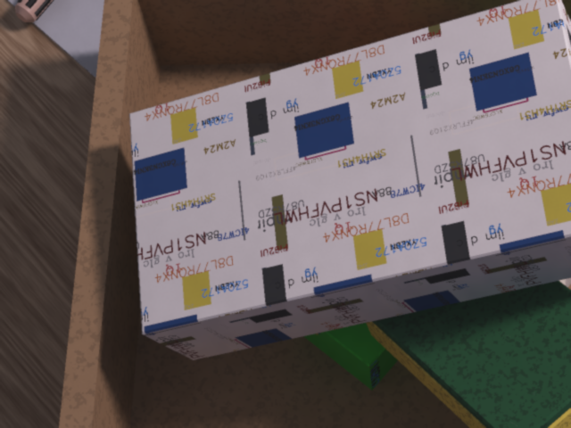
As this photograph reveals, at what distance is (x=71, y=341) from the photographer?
1.855ft

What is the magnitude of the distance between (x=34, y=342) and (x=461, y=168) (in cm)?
25.0

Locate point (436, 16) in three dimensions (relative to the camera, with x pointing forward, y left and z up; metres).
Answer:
(0.655, -0.075, 0.098)

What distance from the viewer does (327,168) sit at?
20.99 inches

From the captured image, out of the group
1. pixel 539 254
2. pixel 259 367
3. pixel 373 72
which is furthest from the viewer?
pixel 259 367

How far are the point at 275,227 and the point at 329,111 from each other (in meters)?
0.053

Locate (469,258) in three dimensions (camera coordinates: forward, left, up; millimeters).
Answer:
(498, -69, -17)

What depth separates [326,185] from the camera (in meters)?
0.531

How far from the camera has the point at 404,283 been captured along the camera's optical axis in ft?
1.694

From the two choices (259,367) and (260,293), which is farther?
(259,367)

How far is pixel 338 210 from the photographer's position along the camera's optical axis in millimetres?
525

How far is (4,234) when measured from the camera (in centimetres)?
67.7

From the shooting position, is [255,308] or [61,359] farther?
[61,359]

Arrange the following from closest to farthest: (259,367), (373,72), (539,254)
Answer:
(539,254) → (373,72) → (259,367)

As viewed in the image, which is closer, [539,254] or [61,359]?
[539,254]

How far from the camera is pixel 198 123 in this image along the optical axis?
1.853ft

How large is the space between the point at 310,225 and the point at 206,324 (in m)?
0.059

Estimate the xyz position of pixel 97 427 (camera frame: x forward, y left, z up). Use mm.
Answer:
(558, 79, -90)

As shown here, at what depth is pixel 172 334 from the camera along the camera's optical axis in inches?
21.54

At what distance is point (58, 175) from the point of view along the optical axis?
2.260ft

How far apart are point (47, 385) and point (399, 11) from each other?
251 mm

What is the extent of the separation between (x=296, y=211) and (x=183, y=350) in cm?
8.5

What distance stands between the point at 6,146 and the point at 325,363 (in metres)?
0.210
